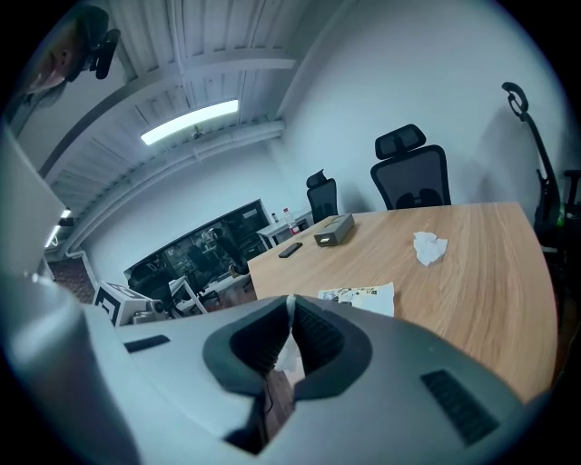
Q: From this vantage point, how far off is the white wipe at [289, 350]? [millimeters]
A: 224 millimeters
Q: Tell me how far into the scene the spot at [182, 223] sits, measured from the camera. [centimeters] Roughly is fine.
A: 235 centimeters
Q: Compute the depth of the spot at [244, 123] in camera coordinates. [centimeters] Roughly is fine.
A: 242 centimeters
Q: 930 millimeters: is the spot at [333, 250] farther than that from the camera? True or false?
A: False
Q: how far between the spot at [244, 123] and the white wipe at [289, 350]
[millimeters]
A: 3488 millimeters
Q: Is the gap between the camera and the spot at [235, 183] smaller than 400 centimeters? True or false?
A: True
